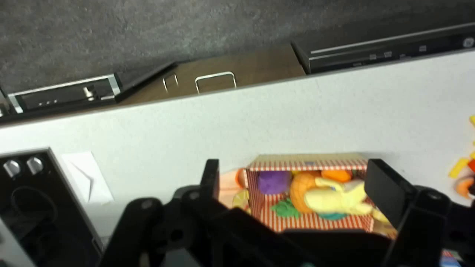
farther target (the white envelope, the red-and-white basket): The white envelope
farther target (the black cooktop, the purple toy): The black cooktop
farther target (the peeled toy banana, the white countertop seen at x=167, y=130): The white countertop
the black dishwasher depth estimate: 57 cm
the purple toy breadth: 7 cm
